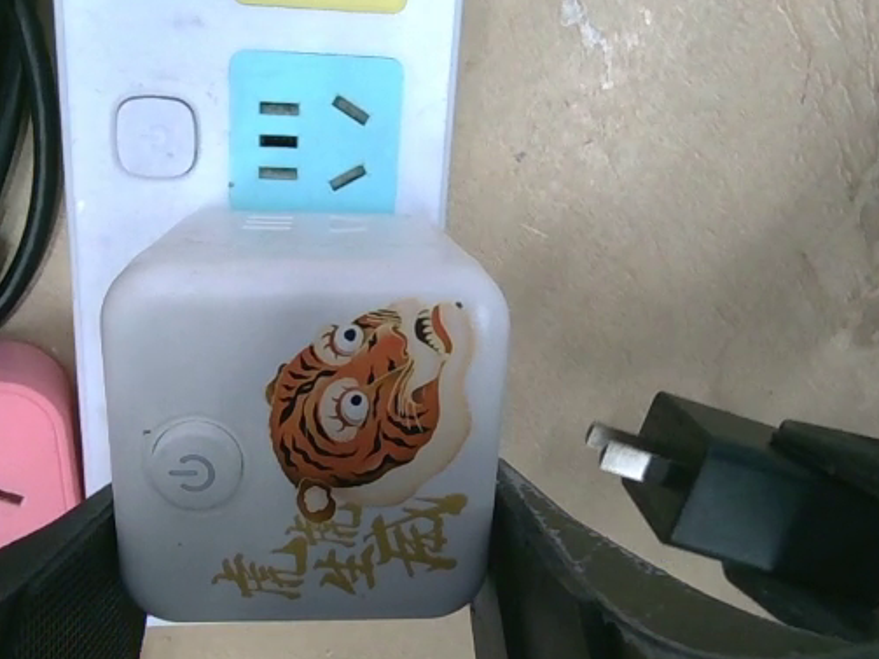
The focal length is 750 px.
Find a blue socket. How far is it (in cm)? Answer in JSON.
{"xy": [317, 130], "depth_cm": 14.9}
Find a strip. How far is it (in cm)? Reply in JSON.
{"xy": [84, 95], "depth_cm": 14.1}
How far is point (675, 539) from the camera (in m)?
0.154
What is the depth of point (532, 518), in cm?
11.2
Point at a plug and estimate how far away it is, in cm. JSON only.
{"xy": [750, 506], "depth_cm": 15.1}
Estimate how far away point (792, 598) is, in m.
0.154
